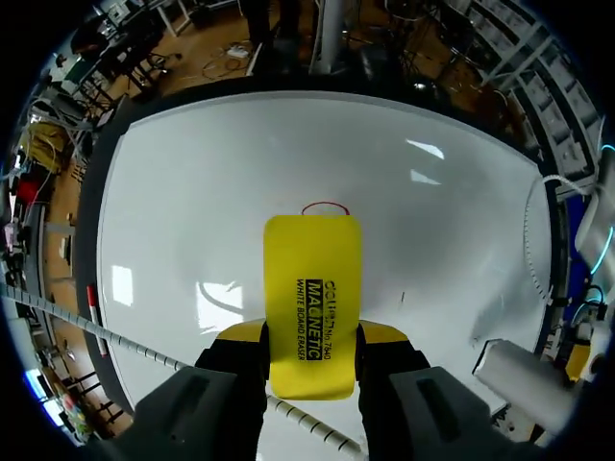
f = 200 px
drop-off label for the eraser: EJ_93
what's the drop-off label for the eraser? EJ_93
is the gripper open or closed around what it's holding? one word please closed
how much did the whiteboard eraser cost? can't tell from the photo
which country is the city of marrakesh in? marrakesh is in morocco.
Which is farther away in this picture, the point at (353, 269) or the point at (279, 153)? The point at (279, 153).
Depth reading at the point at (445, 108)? 21.4 cm.
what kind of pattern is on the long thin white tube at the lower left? it has dark stripes spaced along its length.
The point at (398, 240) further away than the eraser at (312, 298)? Yes.
